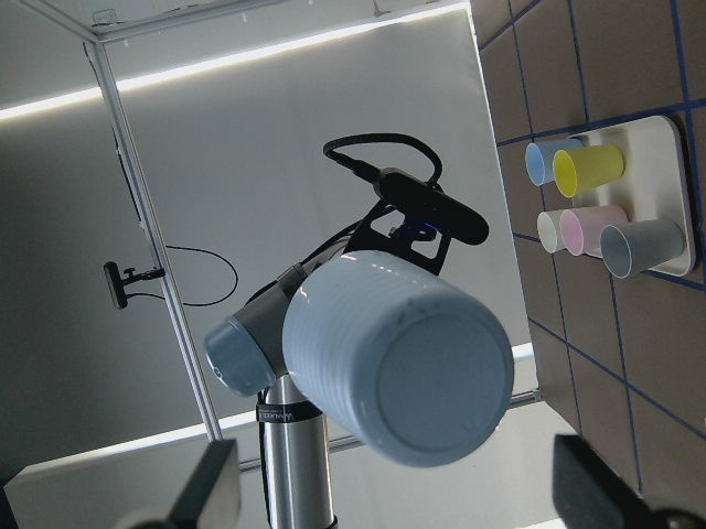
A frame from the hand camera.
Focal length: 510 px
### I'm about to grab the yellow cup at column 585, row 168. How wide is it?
The yellow cup at column 585, row 168 is approximately 6.4 cm in width.

